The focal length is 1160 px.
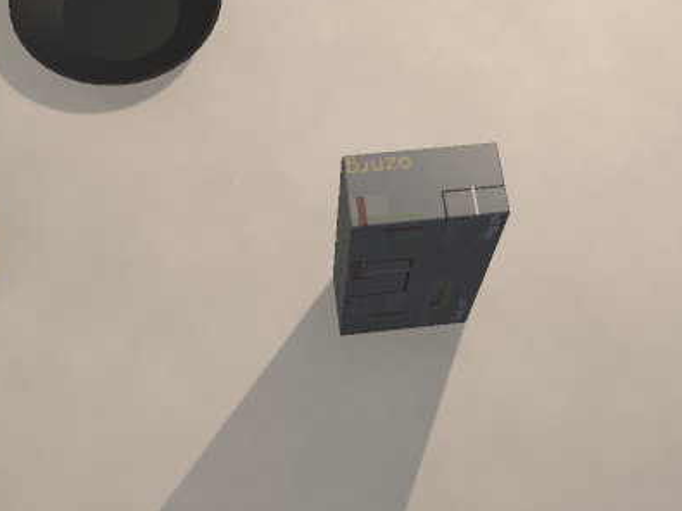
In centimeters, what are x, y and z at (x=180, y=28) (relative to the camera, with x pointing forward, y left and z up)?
(83.8, 11.6, 16.4)

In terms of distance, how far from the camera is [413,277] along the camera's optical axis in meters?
0.675

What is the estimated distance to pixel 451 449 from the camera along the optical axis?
2.416 ft

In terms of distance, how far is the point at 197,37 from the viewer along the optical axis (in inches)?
32.25

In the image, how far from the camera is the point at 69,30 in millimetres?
837

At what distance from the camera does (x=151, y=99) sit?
823 millimetres

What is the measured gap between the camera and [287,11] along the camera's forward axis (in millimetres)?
854

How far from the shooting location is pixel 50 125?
0.812 m

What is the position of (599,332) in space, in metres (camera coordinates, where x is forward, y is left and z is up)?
(0.768, -0.172, -0.051)

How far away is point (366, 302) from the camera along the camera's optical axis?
2.320 feet

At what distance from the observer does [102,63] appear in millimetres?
825
